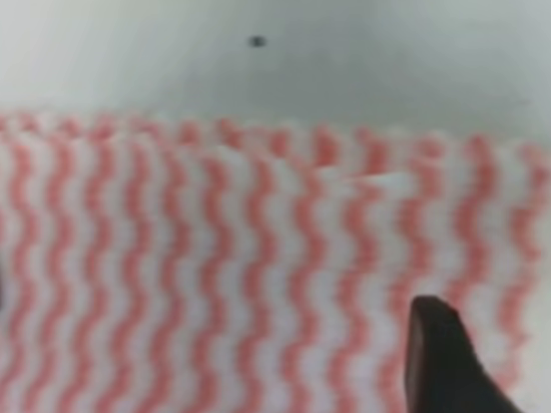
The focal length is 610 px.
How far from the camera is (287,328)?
178 mm

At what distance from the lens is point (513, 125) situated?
16.9 cm

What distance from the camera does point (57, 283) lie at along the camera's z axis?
0.201 meters

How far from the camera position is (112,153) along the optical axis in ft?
0.624

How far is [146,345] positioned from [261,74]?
93mm

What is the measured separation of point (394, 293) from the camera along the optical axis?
169 mm

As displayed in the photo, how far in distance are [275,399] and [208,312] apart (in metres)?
0.033

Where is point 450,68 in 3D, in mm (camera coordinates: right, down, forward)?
(49, -39, 173)

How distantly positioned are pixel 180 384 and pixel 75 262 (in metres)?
0.052

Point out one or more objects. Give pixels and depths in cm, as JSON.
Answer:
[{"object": "towel", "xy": [237, 284], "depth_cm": 18.2}]

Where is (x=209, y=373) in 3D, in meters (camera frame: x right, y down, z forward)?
(-0.020, 0.052, 0.188)

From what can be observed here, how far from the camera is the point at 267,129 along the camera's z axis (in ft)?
0.593

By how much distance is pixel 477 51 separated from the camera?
170 mm

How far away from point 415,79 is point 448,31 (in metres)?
0.016

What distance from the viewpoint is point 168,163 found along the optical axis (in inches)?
7.30
